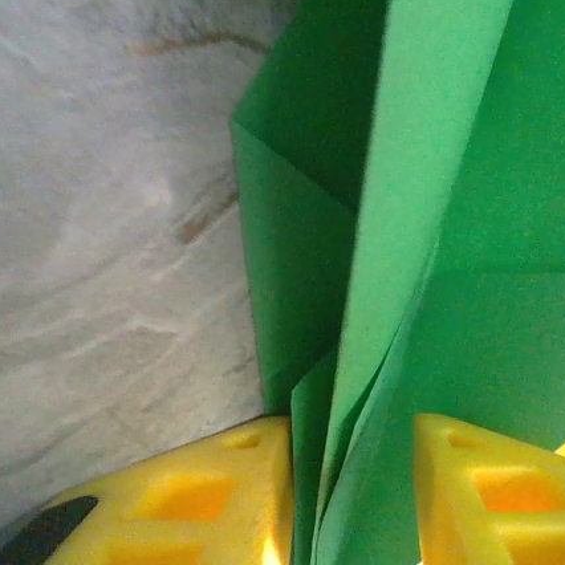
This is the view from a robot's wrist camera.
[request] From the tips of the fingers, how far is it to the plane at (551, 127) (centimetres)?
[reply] around 6.2 centimetres
